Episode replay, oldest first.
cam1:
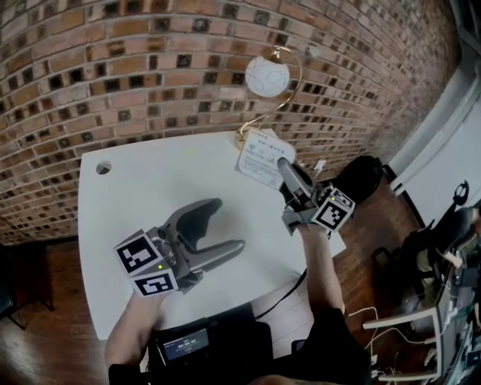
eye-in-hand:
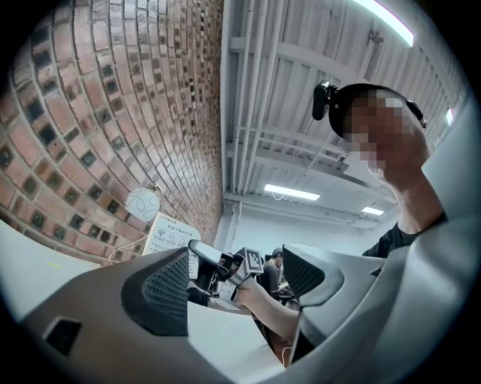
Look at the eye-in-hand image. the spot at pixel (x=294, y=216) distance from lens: 3.14 meters
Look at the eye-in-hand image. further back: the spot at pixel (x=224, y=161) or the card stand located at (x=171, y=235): The spot at pixel (x=224, y=161)
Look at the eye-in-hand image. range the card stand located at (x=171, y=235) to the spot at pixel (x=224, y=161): 1.89 meters
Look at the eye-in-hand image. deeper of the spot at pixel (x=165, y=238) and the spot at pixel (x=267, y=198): The spot at pixel (x=267, y=198)
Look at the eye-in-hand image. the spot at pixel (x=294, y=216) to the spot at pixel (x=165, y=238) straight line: 3.55 meters
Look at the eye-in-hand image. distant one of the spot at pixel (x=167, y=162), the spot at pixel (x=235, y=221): The spot at pixel (x=235, y=221)
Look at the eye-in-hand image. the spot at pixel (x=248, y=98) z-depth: 1.18 meters
